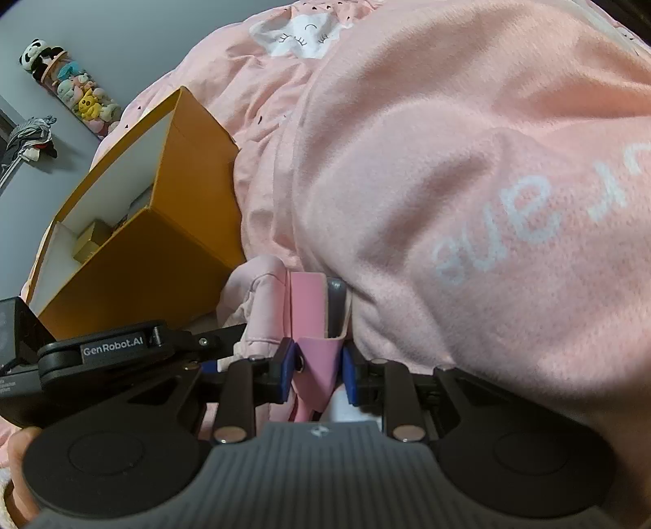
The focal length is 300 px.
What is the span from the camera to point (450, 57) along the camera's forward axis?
0.096 m

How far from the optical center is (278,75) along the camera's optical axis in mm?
360

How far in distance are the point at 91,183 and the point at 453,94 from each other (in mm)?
429

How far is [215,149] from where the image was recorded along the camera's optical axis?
0.280m

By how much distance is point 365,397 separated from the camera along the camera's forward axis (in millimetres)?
92

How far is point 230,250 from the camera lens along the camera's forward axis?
22.4 cm

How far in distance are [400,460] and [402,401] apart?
23 mm

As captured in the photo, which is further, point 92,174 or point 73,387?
point 92,174

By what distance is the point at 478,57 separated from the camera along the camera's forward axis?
8.7 cm

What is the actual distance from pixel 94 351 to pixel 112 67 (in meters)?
2.250

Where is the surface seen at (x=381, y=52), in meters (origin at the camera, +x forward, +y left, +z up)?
(0.115, -0.029, 0.106)

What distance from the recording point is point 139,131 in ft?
0.945

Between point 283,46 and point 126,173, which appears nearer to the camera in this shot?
point 126,173

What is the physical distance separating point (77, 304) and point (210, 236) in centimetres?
13.5

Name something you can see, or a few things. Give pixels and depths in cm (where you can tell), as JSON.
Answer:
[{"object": "orange box", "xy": [134, 264], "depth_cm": 18.0}, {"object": "thick pink blanket", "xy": [468, 183]}, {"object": "brighter pink case", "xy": [315, 325]}]

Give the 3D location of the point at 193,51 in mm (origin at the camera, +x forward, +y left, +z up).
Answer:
(467, 266, 466)

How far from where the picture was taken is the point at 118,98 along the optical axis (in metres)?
1.523
